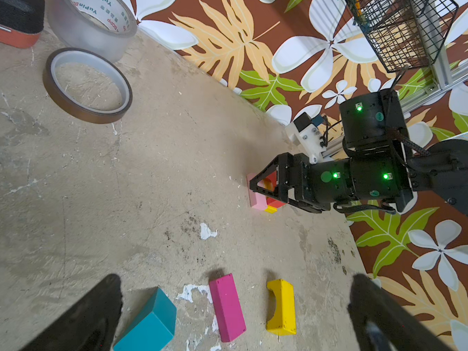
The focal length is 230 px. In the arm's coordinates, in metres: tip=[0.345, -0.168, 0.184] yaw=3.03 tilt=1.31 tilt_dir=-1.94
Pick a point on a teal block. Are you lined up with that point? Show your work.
Teal block: at (150, 331)
Spot straight below the gripper: (84, 341)
Offset right in the picture ≈ 0.044 m
Offset up in the picture ≈ 0.007 m
Picture right, in the arm's axes = (cos(yaw), sin(yaw)) = (cos(3.03), sin(3.03)) = (-0.994, 0.111)
Picture up, in the arm's axes = (-sin(yaw), cos(yaw)) = (-0.111, -0.994)
Move = offset right * picture right + offset up * picture up = 0.044 * (-0.994, 0.111) + 0.007 * (-0.111, -0.994) = (-0.045, -0.002) m
New position = tip + move = (0.345, -0.168) + (-0.045, -0.002) = (0.300, -0.170) m
Distance to move = sqrt((-0.045)^2 + (-0.002)^2) = 0.045 m
Lined up (within 0.02 m)? 0.045 >= 0.02, so no
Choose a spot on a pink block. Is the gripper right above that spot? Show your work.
Pink block: at (222, 286)
Spot straight below the gripper: (84, 341)
Offset right in the picture ≈ 0.127 m
Offset up in the picture ≈ 0.057 m
Picture right, in the arm's axes = (cos(yaw), sin(yaw)) = (cos(3.03), sin(3.03)) = (-0.994, 0.111)
Picture up, in the arm's axes = (-sin(yaw), cos(yaw)) = (-0.111, -0.994)
Move = offset right * picture right + offset up * picture up = 0.127 * (-0.994, 0.111) + 0.057 * (-0.111, -0.994) = (-0.133, -0.043) m
New position = tip + move = (0.345, -0.168) + (-0.133, -0.043) = (0.212, -0.211) m
Distance to move = sqrt((-0.133)^2 + (-0.043)^2) = 0.140 m
Lined up (within 0.02 m)? 0.140 >= 0.02, so no
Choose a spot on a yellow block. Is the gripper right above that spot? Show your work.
Yellow block: at (280, 326)
Spot straight below the gripper: (84, 341)
Offset right in the picture ≈ 0.220 m
Offset up in the picture ≈ 0.028 m
Picture right, in the arm's axes = (cos(yaw), sin(yaw)) = (cos(3.03), sin(3.03)) = (-0.994, 0.111)
Picture up, in the arm's axes = (-sin(yaw), cos(yaw)) = (-0.111, -0.994)
Move = offset right * picture right + offset up * picture up = 0.220 * (-0.994, 0.111) + 0.028 * (-0.111, -0.994) = (-0.222, -0.003) m
New position = tip + move = (0.345, -0.168) + (-0.222, -0.003) = (0.123, -0.171) m
Distance to move = sqrt((-0.222)^2 + (-0.003)^2) = 0.222 m
Lined up (within 0.02 m)? 0.222 >= 0.02, so no
